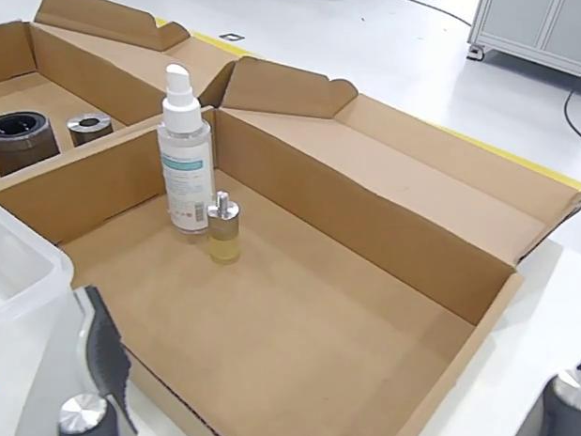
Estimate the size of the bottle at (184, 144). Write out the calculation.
Actual size ≈ 13.9 cm
Edge pixels: (180, 65), (189, 232)
Apparent size = √((189 - 180)² + (232 - 65)²) = 167 px
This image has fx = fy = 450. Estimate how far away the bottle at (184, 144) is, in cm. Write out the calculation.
Distance = focal length × actual size / apparent size = 450 × 13.9 / 167 = 37.5 cm
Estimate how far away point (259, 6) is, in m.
3.135
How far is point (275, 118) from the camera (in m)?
0.475
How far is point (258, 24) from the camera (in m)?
2.772
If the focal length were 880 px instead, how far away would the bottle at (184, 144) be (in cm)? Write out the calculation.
Distance = focal length × actual size / apparent size = 880 × 13.9 / 167 = 73.2 cm
